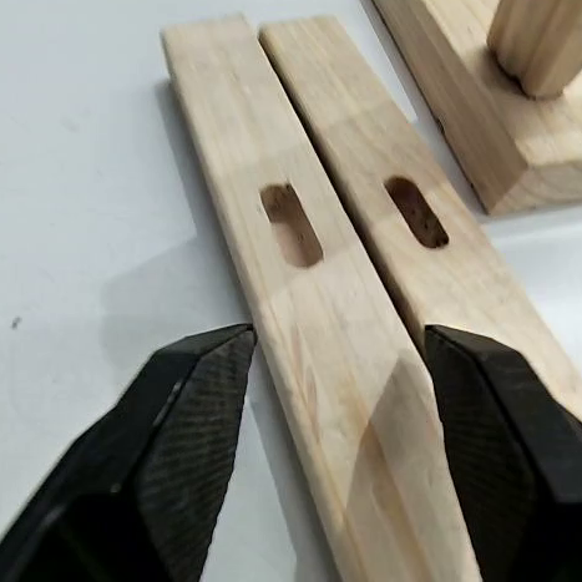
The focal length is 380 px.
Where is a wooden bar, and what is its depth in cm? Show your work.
Pixel: (349, 375)
Edges: (256, 326), (382, 284)
Size in pixels = √((382 − 256)² + (326 − 284)²) = 133 px
Physical size ≈ 3.6 cm
Distance = focal length × physical size ÷ size in pixels = 380 × 3.6 ÷ 133 = 10.3 cm
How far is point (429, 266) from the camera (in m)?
0.108
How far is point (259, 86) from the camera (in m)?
0.136
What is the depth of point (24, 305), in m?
0.113
